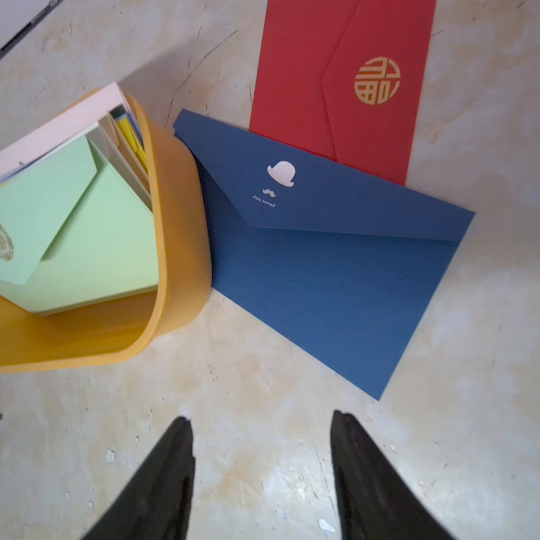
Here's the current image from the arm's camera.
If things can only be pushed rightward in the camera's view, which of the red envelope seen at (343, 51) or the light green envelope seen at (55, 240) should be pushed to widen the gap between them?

the red envelope

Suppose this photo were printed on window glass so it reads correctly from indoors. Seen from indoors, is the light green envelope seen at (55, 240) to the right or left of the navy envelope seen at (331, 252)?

left

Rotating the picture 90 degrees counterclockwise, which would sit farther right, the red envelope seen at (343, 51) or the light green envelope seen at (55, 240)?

the light green envelope

